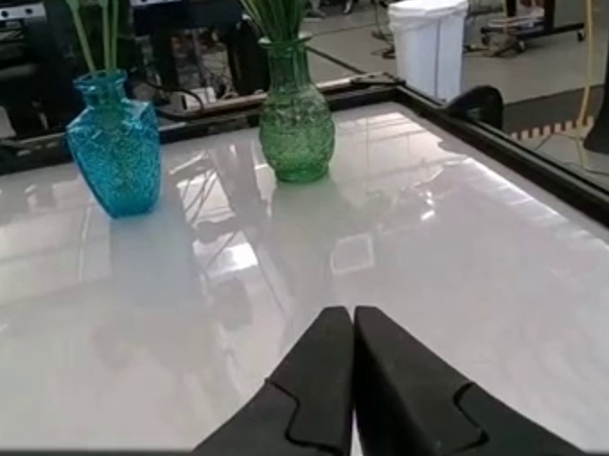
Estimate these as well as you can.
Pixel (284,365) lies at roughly 7.9 cm from the camera.
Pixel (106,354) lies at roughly 36.0 cm from the camera.
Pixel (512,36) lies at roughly 482.8 cm from the camera.
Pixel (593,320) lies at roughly 33.6 cm from the camera.
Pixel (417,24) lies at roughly 354.0 cm from the camera.
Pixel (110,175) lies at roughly 52.6 cm from the camera.
